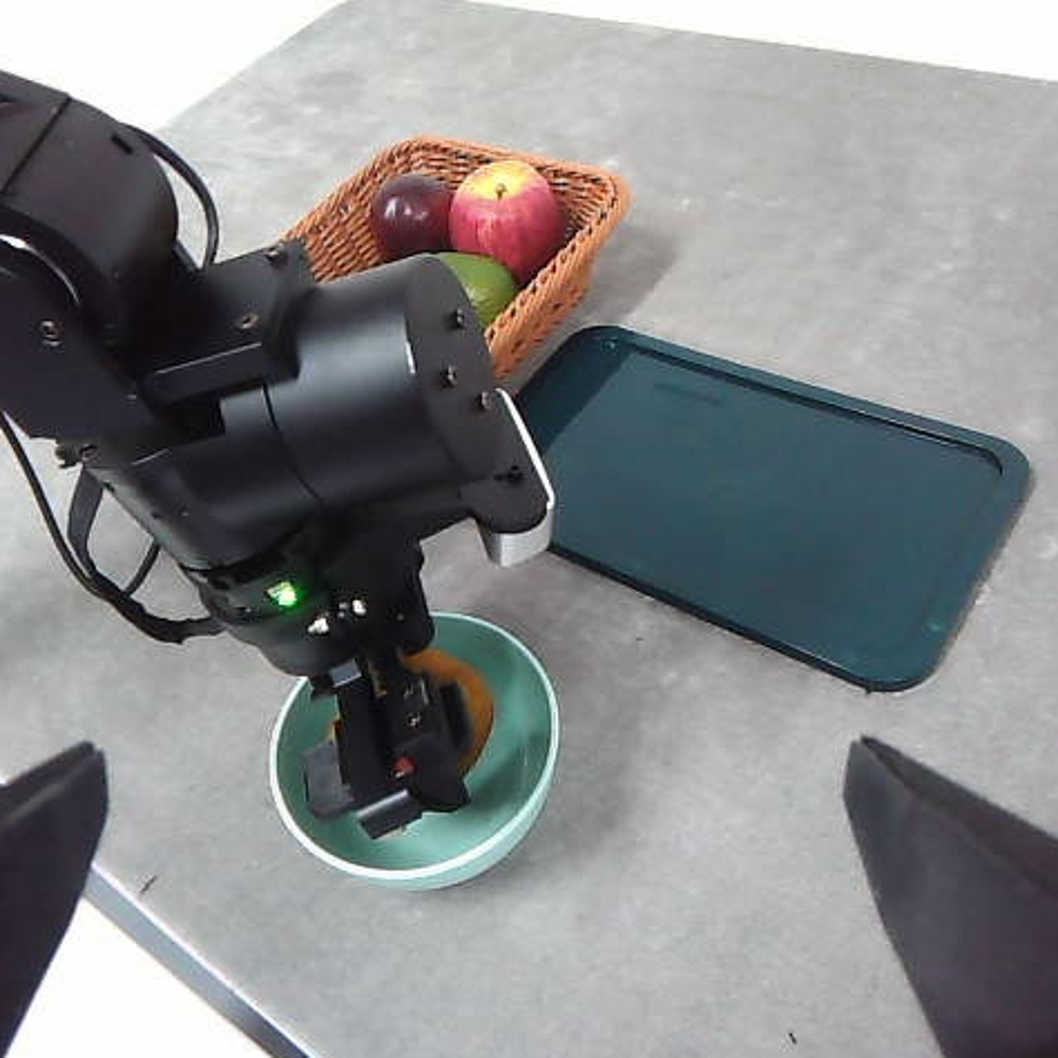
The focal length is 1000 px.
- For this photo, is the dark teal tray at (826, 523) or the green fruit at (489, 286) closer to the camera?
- The dark teal tray
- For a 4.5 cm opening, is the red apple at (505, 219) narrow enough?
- No
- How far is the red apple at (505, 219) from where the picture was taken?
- 603 mm
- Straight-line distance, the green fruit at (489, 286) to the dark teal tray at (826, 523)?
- 233 mm
